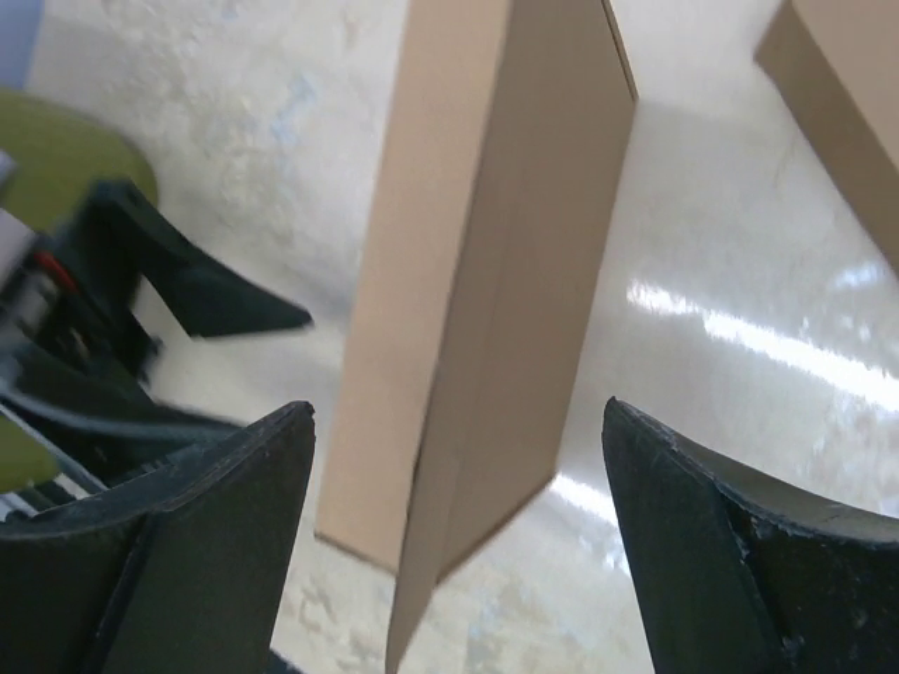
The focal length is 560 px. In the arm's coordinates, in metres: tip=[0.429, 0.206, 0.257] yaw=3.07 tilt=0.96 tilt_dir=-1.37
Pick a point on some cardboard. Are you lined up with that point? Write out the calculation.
Cardboard: at (829, 52)
Going straight down, the gripper lands at: (586, 381)
Error right in the picture ≈ 0.130 m
Error up in the picture ≈ 0.165 m
Picture right, in the arm's axes = (cos(yaw), sin(yaw)) = (cos(3.07), sin(3.07)) = (-0.997, 0.072)
Picture up, in the arm's axes = (-sin(yaw), cos(yaw)) = (-0.072, -0.997)
Move = error right × picture right + error up × picture up = 0.130 × (-0.997, 0.072) + 0.165 × (-0.072, -0.997) = (-0.141, -0.155) m
New position = tip + move = (0.429, 0.206) + (-0.141, -0.155) = (0.288, 0.051) m
Distance to move = √((-0.141)² + (-0.155)²) = 0.210 m
Lined up (within 0.02 m)? 0.210 ≥ 0.02, so no
